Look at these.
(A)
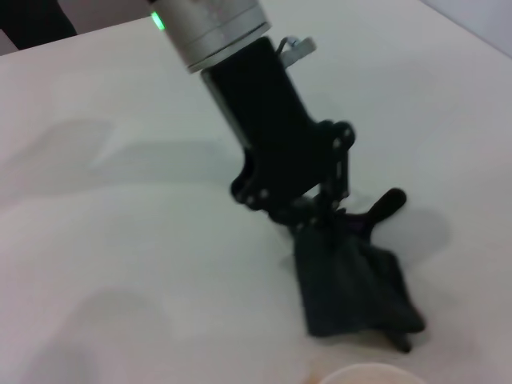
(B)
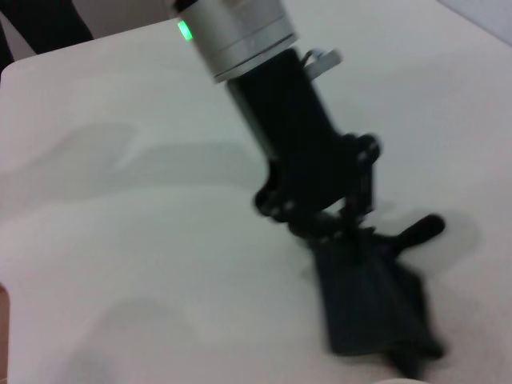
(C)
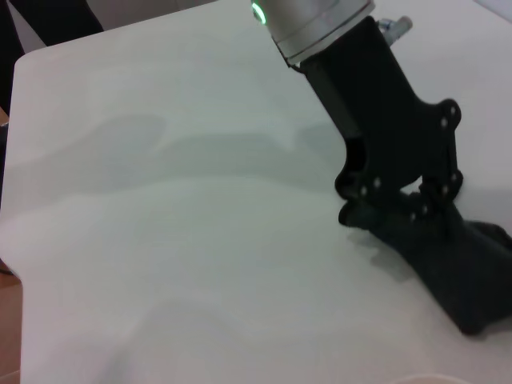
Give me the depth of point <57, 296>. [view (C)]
Approx. 375 millimeters

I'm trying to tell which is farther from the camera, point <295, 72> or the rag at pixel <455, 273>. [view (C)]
Point <295, 72>

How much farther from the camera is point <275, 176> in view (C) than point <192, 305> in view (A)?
70 millimeters

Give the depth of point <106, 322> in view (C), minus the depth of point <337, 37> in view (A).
-253 millimeters

